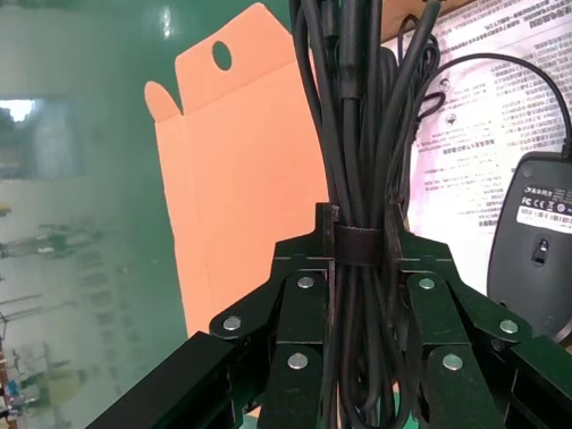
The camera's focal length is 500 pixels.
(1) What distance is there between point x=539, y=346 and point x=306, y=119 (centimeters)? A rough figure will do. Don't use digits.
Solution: Twenty-eight centimetres
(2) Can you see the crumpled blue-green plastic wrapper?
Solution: No
